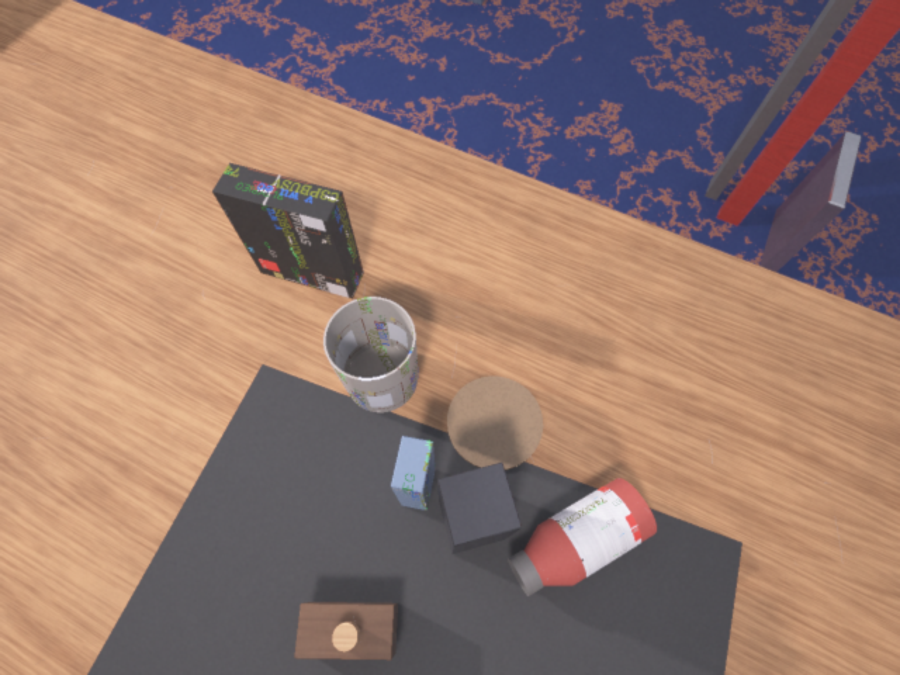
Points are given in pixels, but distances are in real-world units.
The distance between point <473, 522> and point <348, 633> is 0.124 meters.
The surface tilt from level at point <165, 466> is 0 degrees.
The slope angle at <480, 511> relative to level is 0 degrees.
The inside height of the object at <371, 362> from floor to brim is 0.090 meters.
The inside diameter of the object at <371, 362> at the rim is 0.069 meters.
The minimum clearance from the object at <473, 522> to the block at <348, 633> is 0.056 meters.
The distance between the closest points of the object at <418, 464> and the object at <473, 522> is 0.008 meters.
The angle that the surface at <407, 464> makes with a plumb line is 90 degrees.
